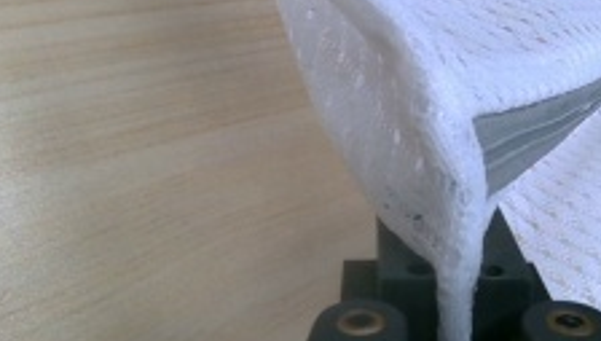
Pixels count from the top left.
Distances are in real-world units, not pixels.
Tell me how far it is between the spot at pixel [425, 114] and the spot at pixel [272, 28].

8.5 cm

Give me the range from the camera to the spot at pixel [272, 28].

16.7 cm

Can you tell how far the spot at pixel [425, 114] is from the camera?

9.2 cm

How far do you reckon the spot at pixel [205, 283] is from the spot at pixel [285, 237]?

2.5 cm

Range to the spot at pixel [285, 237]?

14.9 cm

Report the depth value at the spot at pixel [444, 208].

8.9 cm

